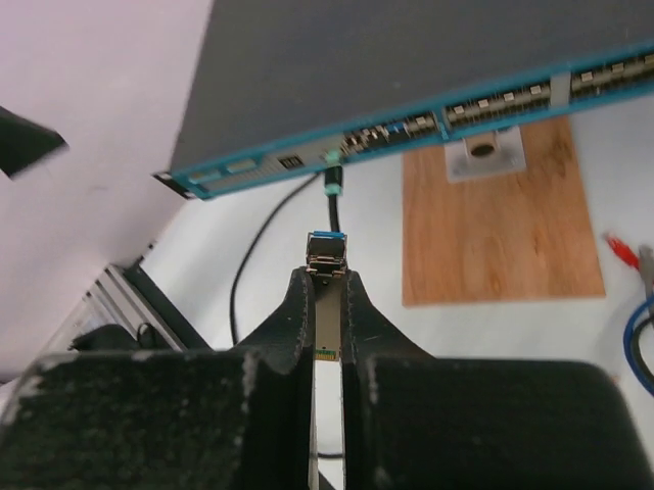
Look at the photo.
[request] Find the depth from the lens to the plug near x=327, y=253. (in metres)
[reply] 0.140 meters
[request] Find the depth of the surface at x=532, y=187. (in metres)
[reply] 0.499 meters
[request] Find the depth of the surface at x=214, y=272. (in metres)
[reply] 0.686 meters
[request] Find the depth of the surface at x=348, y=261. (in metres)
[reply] 0.579 meters
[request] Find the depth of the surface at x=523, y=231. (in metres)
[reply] 0.481 meters
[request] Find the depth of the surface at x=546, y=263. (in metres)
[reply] 0.455 meters
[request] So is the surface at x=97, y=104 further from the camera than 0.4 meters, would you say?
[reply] yes
